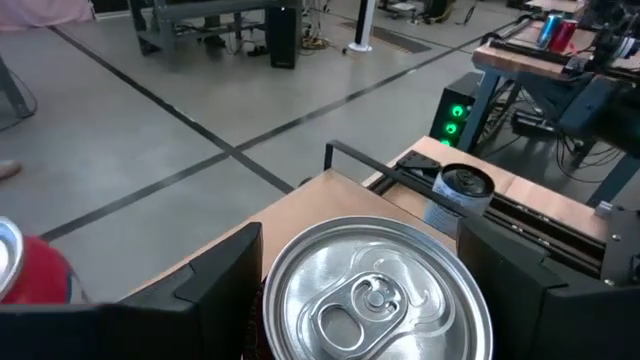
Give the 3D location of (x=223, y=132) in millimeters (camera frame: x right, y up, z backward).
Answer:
(-693, 352, -2274)

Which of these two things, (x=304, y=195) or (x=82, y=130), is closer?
(x=304, y=195)

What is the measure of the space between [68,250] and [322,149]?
1.474 metres

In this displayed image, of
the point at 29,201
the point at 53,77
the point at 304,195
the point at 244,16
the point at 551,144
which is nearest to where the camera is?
the point at 304,195

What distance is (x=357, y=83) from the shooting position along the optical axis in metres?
3.153

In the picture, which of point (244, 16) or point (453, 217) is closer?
point (453, 217)

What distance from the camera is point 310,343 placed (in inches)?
2.88

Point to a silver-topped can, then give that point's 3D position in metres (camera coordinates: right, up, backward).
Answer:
(377, 291), at (0.014, -0.027, -0.080)

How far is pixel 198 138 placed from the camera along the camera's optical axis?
219.0 cm

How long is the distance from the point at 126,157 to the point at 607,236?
2.206m

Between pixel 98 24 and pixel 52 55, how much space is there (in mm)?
1127

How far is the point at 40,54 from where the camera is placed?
307.1 centimetres

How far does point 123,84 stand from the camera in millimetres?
2728

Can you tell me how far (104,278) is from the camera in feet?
4.323

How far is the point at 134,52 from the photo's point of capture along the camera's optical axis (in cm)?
331.4

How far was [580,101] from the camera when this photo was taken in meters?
0.317

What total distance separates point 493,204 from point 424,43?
4471 millimetres

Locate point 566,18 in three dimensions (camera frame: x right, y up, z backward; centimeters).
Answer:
(104.5, 70.2, -136.9)
